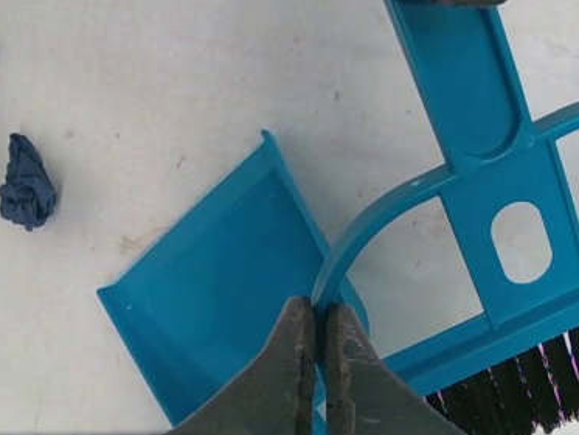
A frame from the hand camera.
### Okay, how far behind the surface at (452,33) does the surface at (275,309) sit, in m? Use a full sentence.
The difference in camera distance, the surface at (275,309) minus the surface at (452,33), is 0.191 m.

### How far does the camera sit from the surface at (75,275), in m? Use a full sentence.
The camera depth at the surface at (75,275) is 0.376 m.

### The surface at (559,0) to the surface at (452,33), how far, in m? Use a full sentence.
In the real scene, the surface at (559,0) and the surface at (452,33) are separated by 0.151 m, point to point.

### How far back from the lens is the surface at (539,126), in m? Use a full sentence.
Judging by eye, the surface at (539,126) is 0.132 m from the camera.

